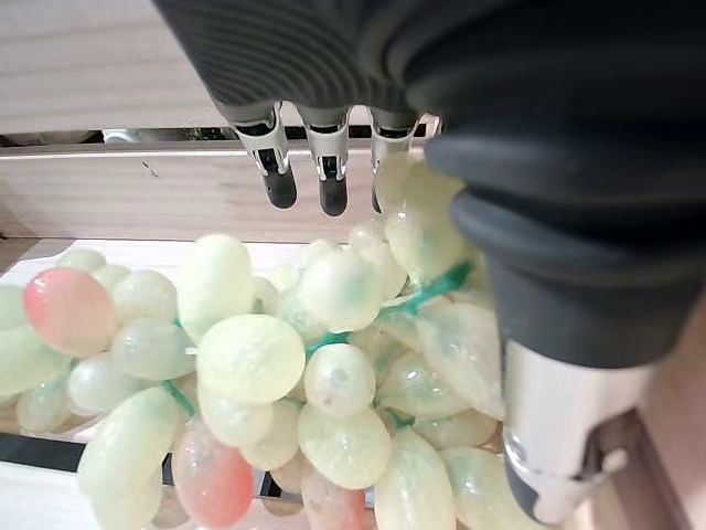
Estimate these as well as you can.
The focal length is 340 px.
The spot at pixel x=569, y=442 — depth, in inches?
Maybe 2.7 inches.
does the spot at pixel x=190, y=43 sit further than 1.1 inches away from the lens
Yes
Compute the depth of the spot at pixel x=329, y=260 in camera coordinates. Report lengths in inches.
About 3.6 inches.
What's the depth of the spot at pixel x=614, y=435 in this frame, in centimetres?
Somewhere near 6.6 centimetres.
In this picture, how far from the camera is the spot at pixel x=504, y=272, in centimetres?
It's about 6.3 centimetres away.
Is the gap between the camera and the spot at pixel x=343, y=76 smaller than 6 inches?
Yes
